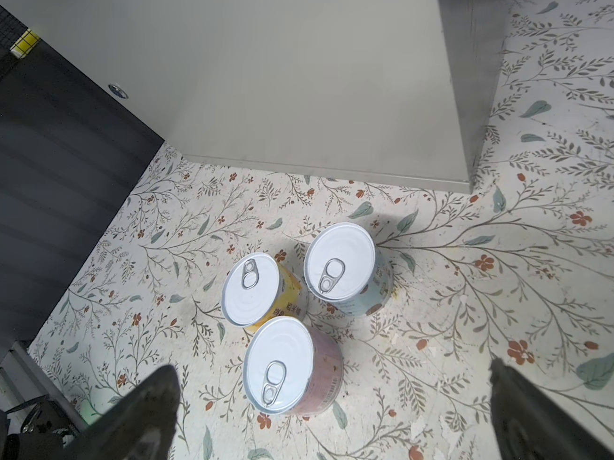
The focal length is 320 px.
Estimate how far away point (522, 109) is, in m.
0.367
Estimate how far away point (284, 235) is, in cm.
43.3
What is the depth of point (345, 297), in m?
0.285
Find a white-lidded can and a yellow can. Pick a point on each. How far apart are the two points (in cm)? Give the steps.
White-lidded can: at (292, 361), depth ≈ 27.6 cm
Yellow can: at (260, 291), depth ≈ 32.8 cm
Offset across the image ≈ 6.0 cm
Depth offset = 32.8 − 27.6 = 5.2 cm
Distance = √(offset across the image² + depth offset²) = √(6.0² + 5.2²) = 7.9 cm
